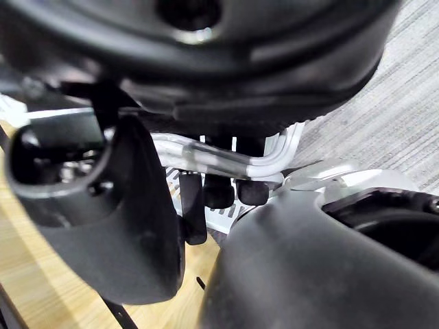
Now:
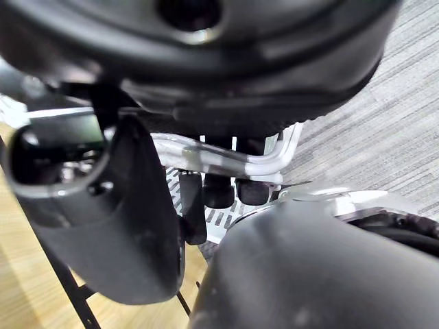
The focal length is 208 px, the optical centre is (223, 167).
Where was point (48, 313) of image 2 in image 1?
[80, 307]
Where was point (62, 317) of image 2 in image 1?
[94, 310]
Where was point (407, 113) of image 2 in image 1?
[410, 76]
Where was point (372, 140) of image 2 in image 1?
[379, 108]
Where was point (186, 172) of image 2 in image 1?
on the gripper
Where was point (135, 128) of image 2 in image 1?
on the gripper
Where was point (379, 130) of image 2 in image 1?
[384, 98]
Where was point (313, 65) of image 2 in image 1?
on the gripper
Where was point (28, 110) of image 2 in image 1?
on the gripper
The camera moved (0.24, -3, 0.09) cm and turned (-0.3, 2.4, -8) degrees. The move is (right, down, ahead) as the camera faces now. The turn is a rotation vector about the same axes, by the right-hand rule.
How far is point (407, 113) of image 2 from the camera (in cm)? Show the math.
Same point in image 1: (410, 76)
Lens distortion: small
With the camera's turn undone = (410, 76) rotated by (0.3, -2.4, 8) degrees = (406, 103)
Disparity in y = 103 - 113 = -10 px
Pixels from centre = 103 - 167 = -64 px
Depth = (focal length × move down - pixels from centre × move ahead) / disparity = (208 × (-3) - (-64) × 0.09) / (-10) = (-624 - (-5.76)) / (-10) = -618.24 / (-10) = 61.8 cm
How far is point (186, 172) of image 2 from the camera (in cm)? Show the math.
Same point in image 1: it moves with the camera, so can't triangulate
Depth ≈ 11.2 cm
